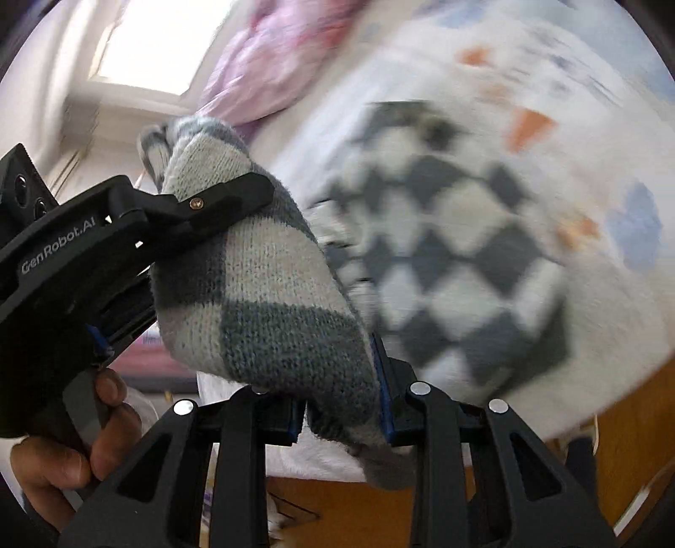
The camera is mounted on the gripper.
(1) How far away from the viewer does the spot at x=486, y=339 sit?
Solution: around 15.6cm
(2) How far away from the viewer does the spot at x=139, y=350 sit?
Solution: around 137.3cm
(3) How far away from the viewer does the spot at x=396, y=430 sit?
Solution: around 5.9cm
(4) How far away from the viewer does the spot at x=349, y=106 sit?
Solution: around 37.4cm
(5) How far away from the viewer does the spot at x=427, y=88 sit?
Solution: around 25.9cm
